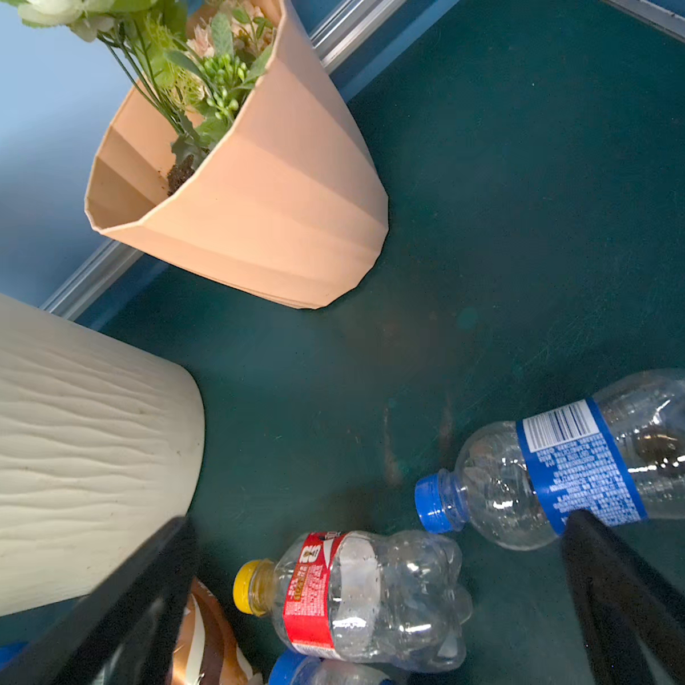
Input: To crop the yellow cap at pixel <241, 591> out of the photo while keeping the blue-capped bottle at pixel <636, 452>, which edge should you trim from: top or bottom?
[1] bottom
[2] top
Output: [1] bottom
Input: Once the photo is flipped top to bottom, which side of the frame holds the blue-capped bottle at pixel <636, 452>, right or left?
[1] left
[2] right
Output: [2] right
Input: Relative to the yellow cap at pixel <241, 591>, does the blue-capped bottle at pixel <636, 452> belong to the foreground or the background of the shot?
[1] the foreground
[2] the background
Output: [1] the foreground
Input: If an object at the centre and the blue-capped bottle at pixel <636, 452> were listed from left to right, would the blue-capped bottle at pixel <636, 452> be listed after or before the centre object?
[1] after
[2] before
Output: [1] after
Input: Turn the image a quarter turn counterclockwise. Which of the yellow cap at pixel <241, 591> or the blue-capped bottle at pixel <636, 452> would then be further left?
[1] the yellow cap
[2] the blue-capped bottle
Output: [2] the blue-capped bottle
